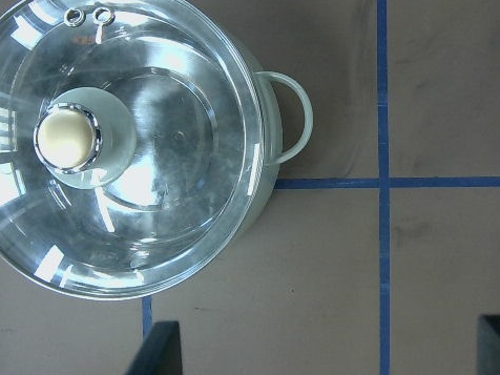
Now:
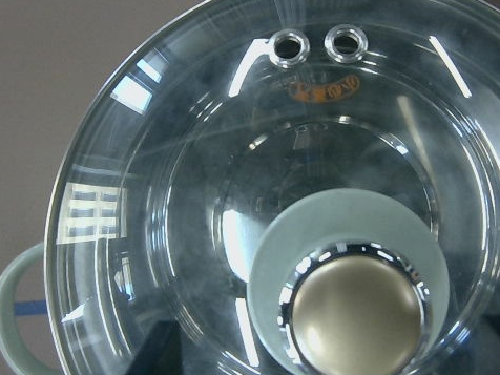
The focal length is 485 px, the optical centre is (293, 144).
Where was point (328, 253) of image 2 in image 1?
[58, 107]
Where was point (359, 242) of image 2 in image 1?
[72, 104]
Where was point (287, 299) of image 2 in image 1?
[38, 129]
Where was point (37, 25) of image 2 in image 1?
out of view
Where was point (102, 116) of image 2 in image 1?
out of view
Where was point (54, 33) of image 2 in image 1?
out of view
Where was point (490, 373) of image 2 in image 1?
on the gripper
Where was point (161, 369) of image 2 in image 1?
on the gripper
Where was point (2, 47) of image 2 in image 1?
out of view
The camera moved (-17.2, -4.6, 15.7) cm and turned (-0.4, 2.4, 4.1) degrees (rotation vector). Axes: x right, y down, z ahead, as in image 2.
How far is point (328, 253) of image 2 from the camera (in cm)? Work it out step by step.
In image 1: (58, 107)
Lens distortion: small
With the camera's turn undone = (58, 107) rotated by (0.4, -2.4, -4.1) degrees = (30, 121)
Parallax in x = 30 - 328 = -298 px
Pixels from centre = 30 - 293 = -263 px
Depth = (focal length × move right - pixels from centre × move ahead) / parallax = (485 × (-17.2) - (-263) × 15.7) / (-298) = (-8342 - (-4129.1)) / (-298) = -4212.9 / (-298) = 14.1 cm
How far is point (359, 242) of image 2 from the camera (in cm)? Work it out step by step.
In image 1: (72, 104)
Lens distortion: small
With the camera's turn undone = (72, 104) rotated by (0.4, -2.4, -4.1) degrees = (44, 117)
Parallax in x = 44 - 359 = -315 px
Pixels from centre = 44 - 293 = -249 px
Depth = (focal length × move right - pixels from centre × move ahead) / parallax = (485 × (-17.2) - (-249) × 15.7) / (-315) = (-8342 - (-3909.3)) / (-315) = -4432.7 / (-315) = 14.1 cm
